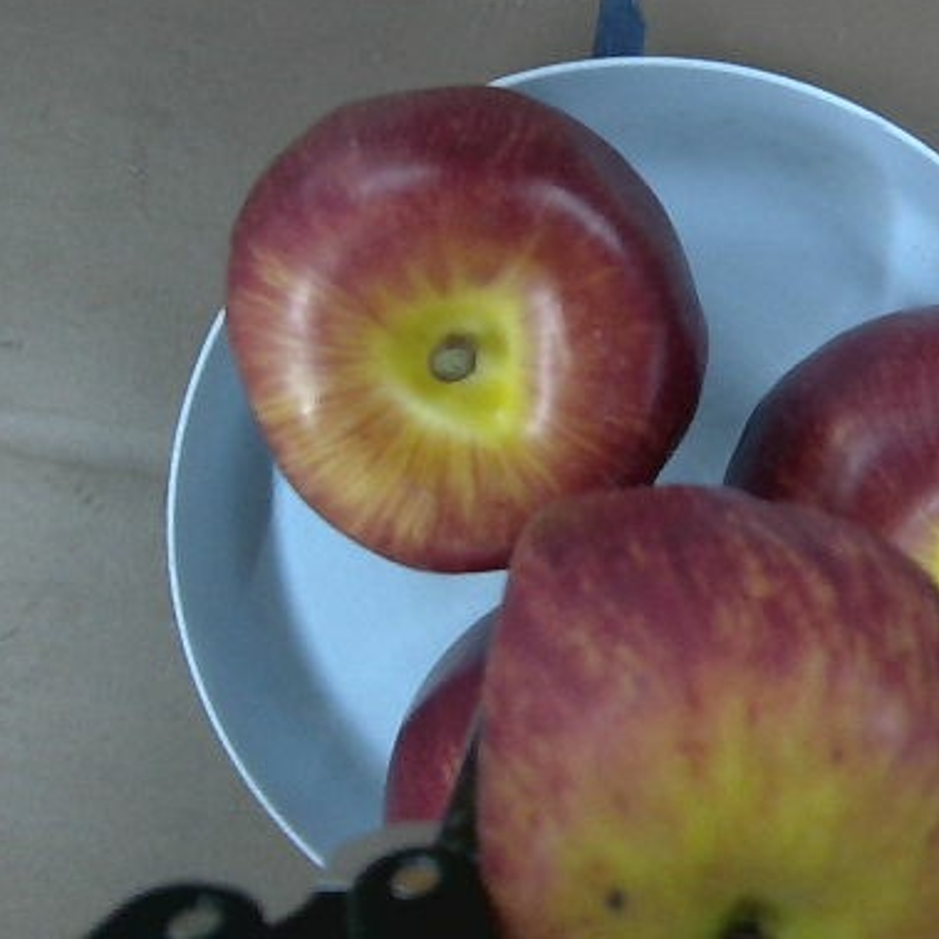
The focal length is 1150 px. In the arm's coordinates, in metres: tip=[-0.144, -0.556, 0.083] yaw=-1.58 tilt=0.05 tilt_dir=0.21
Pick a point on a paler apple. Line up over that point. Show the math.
Paler apple: at (742, 739)
Going straight down, the gripper lands at: (693, 608)
Gap right in the picture ≈ -0.001 m
Gap up in the picture ≈ 0.025 m, ignoring height (the point only appears below the landing spot because of the viewpoint)
Picture right, in the arm's axes = (cos(yaw), sin(yaw)) = (cos(-1.58), sin(-1.58)) = (-0.009, -1.000)
Picture up, in the arm's axes = (-sin(yaw), cos(yaw)) = (1.000, -0.009)
Move = gap right · picture right + gap up · picture up = -0.001 · (-0.009, -1.000) + 0.025 · (1.000, -0.009) = (0.025, 0.001) m
New position = tip + move = (-0.144, -0.556) + (0.025, 0.001) = (-0.119, -0.555) m
Distance to move = √(0.025² + 0.001²) = 0.025 m
Lined up before the move (within 0.02 m)? 0.025 ≥ 0.02, so no
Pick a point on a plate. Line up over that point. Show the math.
Plate: at (818, 219)
Going straight down, the gripper lands at: (693, 608)
Gap right in the picture ≈ 0.024 m
Gap up in the picture ≈ 0.080 m
Picture right, in the arm's axes = (cos(yaw), sin(yaw)) = (cos(-1.58), sin(-1.58)) = (-0.009, -1.000)
Picture up, in the arm's axes = (-sin(yaw), cos(yaw)) = (1.000, -0.009)
Move = gap right · picture right + gap up · picture up = 0.024 · (-0.009, -1.000) + 0.080 · (1.000, -0.009) = (0.080, -0.025) m
New position = tip + move = (-0.144, -0.556) + (0.080, -0.025) = (-0.064, -0.581) m
Distance to move = √(0.080² + (-0.025)²) = 0.084 m
Lined up before the move (within 0.02 m)? 0.084 ≥ 0.02, so no
